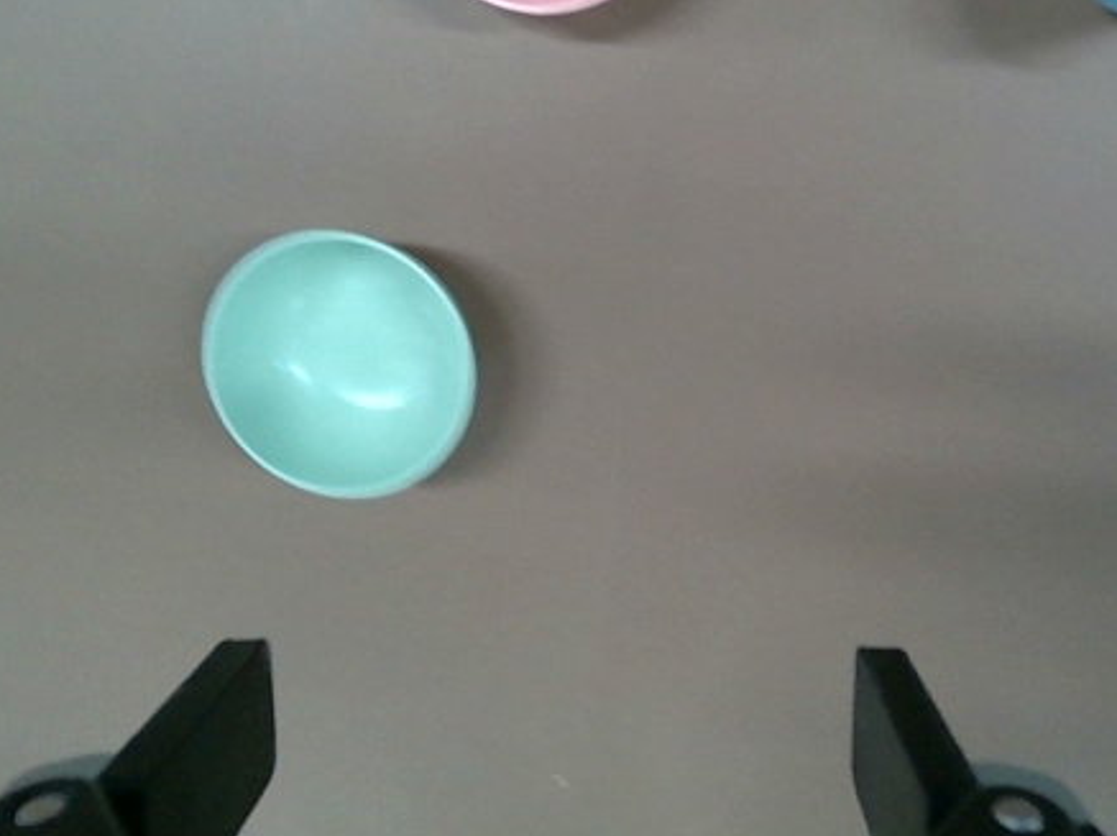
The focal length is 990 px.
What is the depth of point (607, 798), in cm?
59.4
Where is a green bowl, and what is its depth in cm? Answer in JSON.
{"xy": [338, 366], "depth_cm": 53.9}
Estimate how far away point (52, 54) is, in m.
0.516
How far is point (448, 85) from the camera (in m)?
0.507
